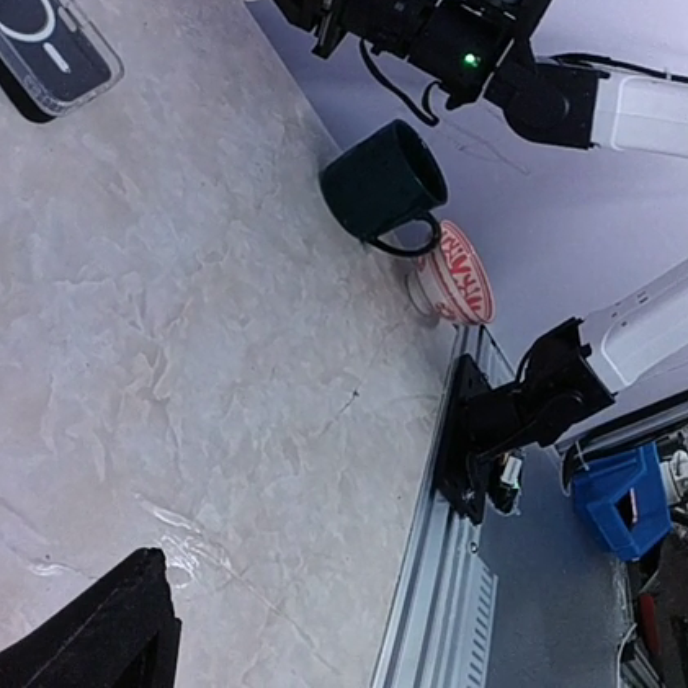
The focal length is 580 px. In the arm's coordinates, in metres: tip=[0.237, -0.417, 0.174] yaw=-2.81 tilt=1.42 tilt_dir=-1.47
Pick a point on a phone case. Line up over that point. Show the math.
Phone case: pixel (43, 51)
Spot straight below the gripper: (38, 631)
Offset right in the picture ≈ -0.139 m
Offset up in the picture ≈ 0.244 m
Picture right, in the arm's axes = (cos(yaw), sin(yaw)) = (cos(-2.81), sin(-2.81)) = (-0.946, -0.326)
Picture up, in the arm's axes = (-sin(yaw), cos(yaw)) = (0.326, -0.946)
Move = offset right × picture right + offset up × picture up = -0.139 × (-0.946, -0.326) + 0.244 × (0.326, -0.946) = (0.211, -0.186) m
New position = tip + move = (0.237, -0.417) + (0.211, -0.186) = (0.448, -0.603) m
Length of the move = √(0.211² + (-0.186)²) = 0.281 m
Lined up before moving (within 0.02 m)? 0.281 ≥ 0.02, so no
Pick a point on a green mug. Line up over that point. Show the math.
Green mug: pixel (384, 182)
Spot straight below the gripper: (38, 631)
Offset right in the picture ≈ 0.116 m
Offset up in the picture ≈ 0.394 m
Picture right, in the arm's axes = (cos(yaw), sin(yaw)) = (cos(-2.81), sin(-2.81)) = (-0.946, -0.326)
Picture up, in the arm's axes = (-sin(yaw), cos(yaw)) = (0.326, -0.946)
Move = offset right × picture right + offset up × picture up = 0.116 × (-0.946, -0.326) + 0.394 × (0.326, -0.946) = (0.019, -0.411) m
New position = tip + move = (0.237, -0.417) + (0.019, -0.411) = (0.256, -0.828) m
Length of the move = √(0.019² + (-0.411)²) = 0.411 m
Lined up before moving (within 0.02 m)? 0.411 ≥ 0.02, so no
